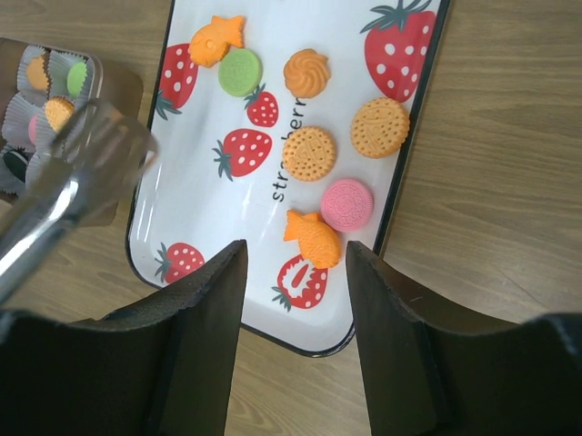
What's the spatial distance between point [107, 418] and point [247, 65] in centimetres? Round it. 33 cm.
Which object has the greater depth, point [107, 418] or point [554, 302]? Point [554, 302].
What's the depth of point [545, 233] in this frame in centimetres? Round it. 25 cm.
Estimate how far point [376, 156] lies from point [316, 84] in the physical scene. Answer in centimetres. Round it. 8 cm.
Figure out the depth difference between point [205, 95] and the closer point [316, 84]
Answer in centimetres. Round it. 5 cm.
